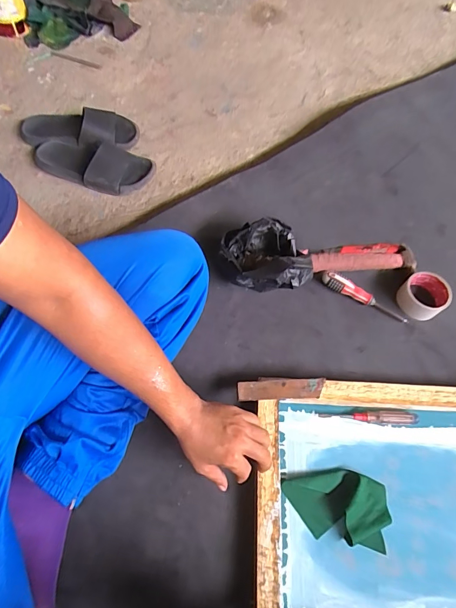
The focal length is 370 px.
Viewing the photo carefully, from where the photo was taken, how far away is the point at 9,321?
18.71 inches

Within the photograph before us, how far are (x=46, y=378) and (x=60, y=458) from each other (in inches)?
4.64

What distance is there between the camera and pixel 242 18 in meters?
1.092

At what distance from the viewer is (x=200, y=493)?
0.572 meters

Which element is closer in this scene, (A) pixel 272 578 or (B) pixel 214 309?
(A) pixel 272 578

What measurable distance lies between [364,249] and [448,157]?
1.201 feet

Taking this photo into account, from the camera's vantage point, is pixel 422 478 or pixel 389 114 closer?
pixel 422 478

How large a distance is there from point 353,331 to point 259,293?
0.194 meters

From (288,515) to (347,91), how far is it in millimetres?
1087

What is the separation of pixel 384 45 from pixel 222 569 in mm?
1430

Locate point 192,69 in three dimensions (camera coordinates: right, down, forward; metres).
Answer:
(-0.098, -0.640, 0.998)

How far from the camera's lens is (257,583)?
50.1 centimetres

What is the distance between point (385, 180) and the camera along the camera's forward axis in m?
0.850

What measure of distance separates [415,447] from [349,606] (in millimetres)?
256

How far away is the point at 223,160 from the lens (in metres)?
0.909

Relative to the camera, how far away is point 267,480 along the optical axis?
55.9cm

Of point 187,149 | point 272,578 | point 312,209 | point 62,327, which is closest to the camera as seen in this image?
point 62,327

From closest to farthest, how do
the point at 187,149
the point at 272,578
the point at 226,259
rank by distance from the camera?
the point at 272,578 → the point at 226,259 → the point at 187,149

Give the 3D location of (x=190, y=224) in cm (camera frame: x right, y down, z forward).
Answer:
(-7.9, -17.1, 78.3)

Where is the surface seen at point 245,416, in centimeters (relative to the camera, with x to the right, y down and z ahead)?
(2.6, 16.6, 53.9)

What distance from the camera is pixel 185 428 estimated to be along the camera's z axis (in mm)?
502

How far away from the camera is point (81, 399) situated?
54.3 cm

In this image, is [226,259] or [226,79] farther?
[226,79]
